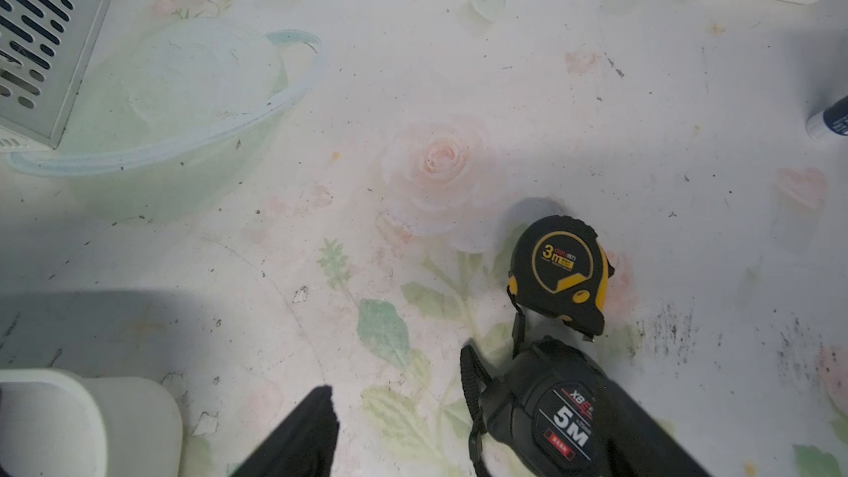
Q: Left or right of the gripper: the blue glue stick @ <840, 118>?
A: right
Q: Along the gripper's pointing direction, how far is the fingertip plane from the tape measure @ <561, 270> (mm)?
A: 113
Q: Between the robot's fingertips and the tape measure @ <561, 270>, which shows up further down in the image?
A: the robot's fingertips
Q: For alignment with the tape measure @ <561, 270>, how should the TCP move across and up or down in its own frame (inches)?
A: 2.6 right / 1.7 down
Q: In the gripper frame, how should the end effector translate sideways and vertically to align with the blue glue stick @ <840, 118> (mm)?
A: 291 right / 30 up
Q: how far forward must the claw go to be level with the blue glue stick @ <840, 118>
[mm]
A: 196
